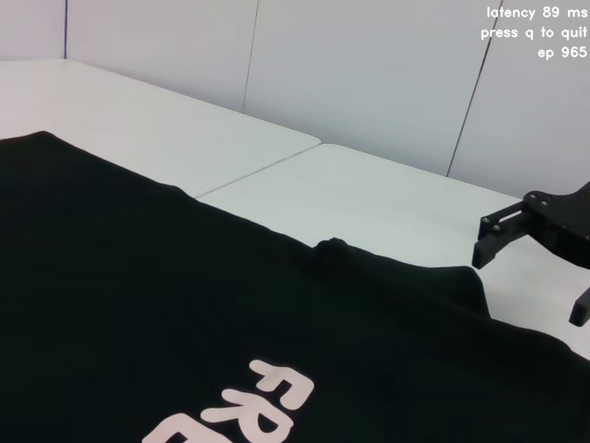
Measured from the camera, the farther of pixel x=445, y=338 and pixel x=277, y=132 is pixel x=277, y=132.
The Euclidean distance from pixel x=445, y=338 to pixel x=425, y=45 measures 53.6 cm.
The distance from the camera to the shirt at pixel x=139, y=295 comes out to 41.4 cm.
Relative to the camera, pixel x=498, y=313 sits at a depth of 49.7 cm.
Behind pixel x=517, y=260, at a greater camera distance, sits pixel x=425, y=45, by 21.3 cm.
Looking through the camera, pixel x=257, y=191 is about 65.4 cm away.
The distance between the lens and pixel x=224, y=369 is 35.5 cm.
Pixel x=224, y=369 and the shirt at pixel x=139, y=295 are 9.8 cm apart.
